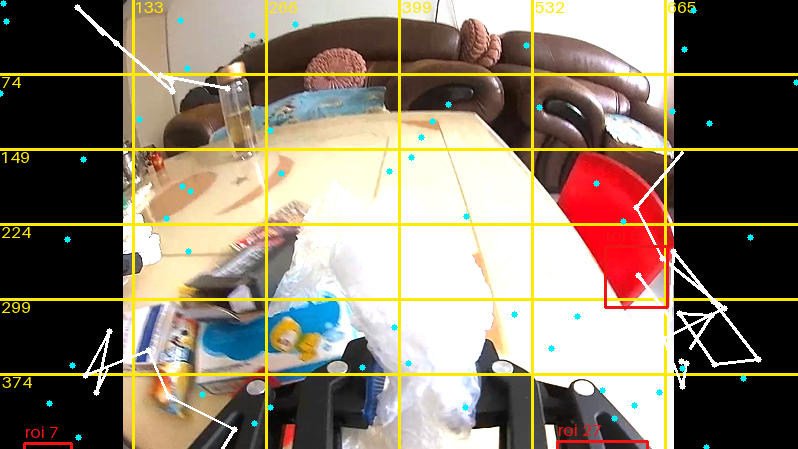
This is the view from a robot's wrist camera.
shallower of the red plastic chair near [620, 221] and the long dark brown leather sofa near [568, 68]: the red plastic chair
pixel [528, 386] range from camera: 6cm
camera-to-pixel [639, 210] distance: 29cm
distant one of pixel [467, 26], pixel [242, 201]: pixel [467, 26]
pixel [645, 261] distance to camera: 25cm
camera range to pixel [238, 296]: 13cm
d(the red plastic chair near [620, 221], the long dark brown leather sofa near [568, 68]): 163cm
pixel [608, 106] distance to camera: 129cm
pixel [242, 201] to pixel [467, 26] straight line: 171cm
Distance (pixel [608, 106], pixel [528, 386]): 204cm
